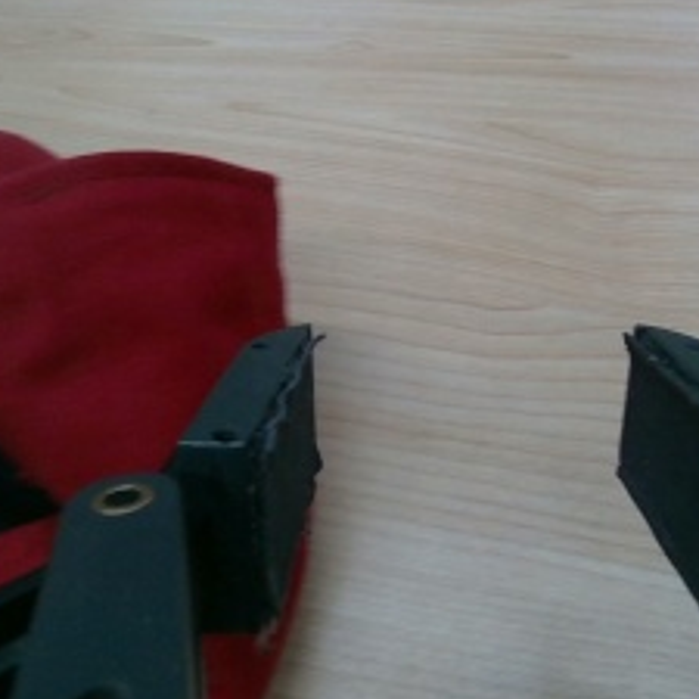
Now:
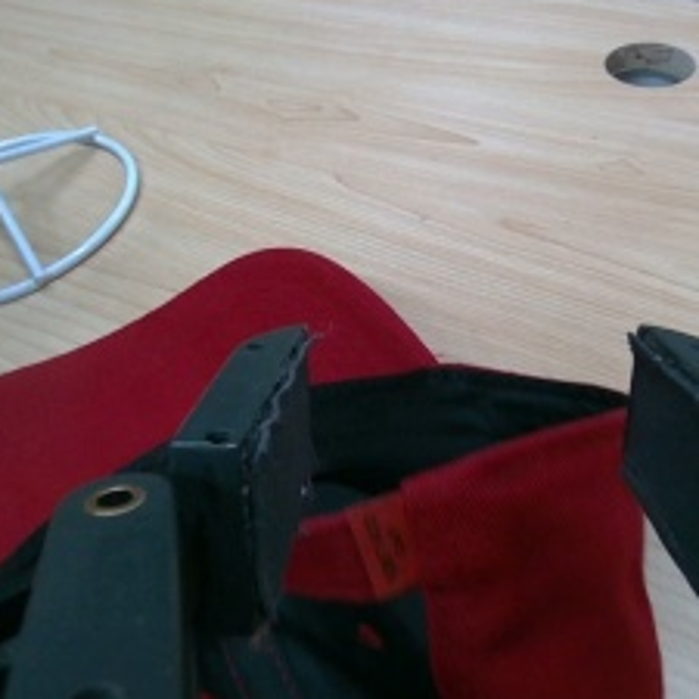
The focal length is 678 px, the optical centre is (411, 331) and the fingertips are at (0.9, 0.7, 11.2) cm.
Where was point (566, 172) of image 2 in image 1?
[298, 56]
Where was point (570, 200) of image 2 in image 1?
[299, 78]
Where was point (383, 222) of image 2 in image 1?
[108, 121]
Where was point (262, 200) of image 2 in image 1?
out of view
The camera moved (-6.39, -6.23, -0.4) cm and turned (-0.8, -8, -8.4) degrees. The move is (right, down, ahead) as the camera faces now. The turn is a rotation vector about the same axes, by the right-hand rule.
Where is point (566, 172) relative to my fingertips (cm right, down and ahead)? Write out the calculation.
In image 1: (298, 56)
Lens distortion: small
Corrected for the turn = (298, 56) rotated by (0.8, 8, 8.4) degrees = (435, 41)
Parallax in x = 435 - 566 = -131 px
Pixels from centre = 435 - 411 = 24 px
Depth = (focal length * move right - pixels from centre * move ahead) / parallax = (678 * (-6.39) - 24 * (-0.4)) / (-131) = (-4332.42 - (-9.6)) / (-131) = -4322.82 / (-131) = 33.0 cm
Right of the camera = (x - centre x) * depth / focal length = (566 - 411) * 33.0 / 678 = 7.5 cm
Down from the camera = (y - centre y) * depth / focal length = (172 - 331) * 33.0 / 678 = -7.7 cm
From the fingertips = (right, down, depth) - fingertips = (7.5, -7.7, 33.0) - (0.9, 0.7, 11.2) = (6.6, -8.4, 21.8) cm
Between the fingers? no
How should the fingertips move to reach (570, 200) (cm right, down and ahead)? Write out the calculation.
In image 1: (299, 78)
Lens distortion: small
Corrected for the turn = (299, 78) rotated by (0.8, 8, 8.4) degrees = (433, 63)
Parallax in x = 433 - 570 = -137 px
Pixels from centre = 433 - 411 = 22 px
Depth = (focal length * move right - pixels from centre * move ahead) / parallax = (678 * (-6.39) - 22 * (-0.4)) / (-137) = (-4332.42 - (-8.8)) / (-137) = -4323.62 / (-137) = 31.6 cm
Right of the camera = (x - centre x) * depth / focal length = (570 - 411) * 31.6 / 678 = 7.4 cm
Down from the camera = (y - centre y) * depth / focal length = (200 - 331) * 31.6 / 678 = -6.1 cm
From the fingertips = (right, down, depth) - fingertips = (7.4, -6.1, 31.6) - (0.9, 0.7, 11.2) = (6.5, -6.8, 20.4) cm
Between the fingers? no
